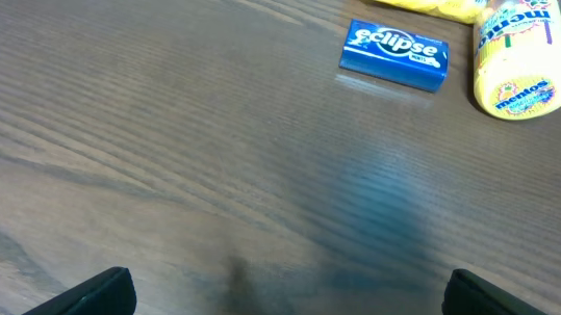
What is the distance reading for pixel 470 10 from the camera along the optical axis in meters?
0.283

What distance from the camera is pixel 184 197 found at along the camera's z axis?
0.651 ft

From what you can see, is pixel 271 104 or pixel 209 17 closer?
pixel 271 104

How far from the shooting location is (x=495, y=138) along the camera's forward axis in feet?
0.784

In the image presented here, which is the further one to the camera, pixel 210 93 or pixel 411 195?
pixel 210 93

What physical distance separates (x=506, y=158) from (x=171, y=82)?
0.241 meters

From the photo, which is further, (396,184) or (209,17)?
(209,17)

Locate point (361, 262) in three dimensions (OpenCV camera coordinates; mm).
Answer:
(45, 58, 185)

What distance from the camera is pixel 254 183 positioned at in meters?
0.206

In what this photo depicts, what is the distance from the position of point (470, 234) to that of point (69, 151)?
250mm

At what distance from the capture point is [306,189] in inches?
8.13

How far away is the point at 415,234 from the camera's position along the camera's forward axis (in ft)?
0.644

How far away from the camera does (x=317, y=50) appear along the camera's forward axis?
272 mm

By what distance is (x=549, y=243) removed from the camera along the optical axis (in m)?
0.199

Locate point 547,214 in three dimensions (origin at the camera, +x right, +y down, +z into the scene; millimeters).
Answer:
(171, 37, 210)

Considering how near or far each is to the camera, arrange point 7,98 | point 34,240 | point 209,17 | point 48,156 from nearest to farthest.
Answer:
point 34,240, point 48,156, point 7,98, point 209,17

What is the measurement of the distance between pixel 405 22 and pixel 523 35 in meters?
0.103

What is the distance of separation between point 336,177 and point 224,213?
73 millimetres

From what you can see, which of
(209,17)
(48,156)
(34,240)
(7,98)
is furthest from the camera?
(209,17)

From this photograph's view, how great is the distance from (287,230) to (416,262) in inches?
2.96

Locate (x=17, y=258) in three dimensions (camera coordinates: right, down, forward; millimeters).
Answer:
(-136, 52, 174)

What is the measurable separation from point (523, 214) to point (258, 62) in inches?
8.19

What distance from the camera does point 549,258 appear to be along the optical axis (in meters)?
0.194
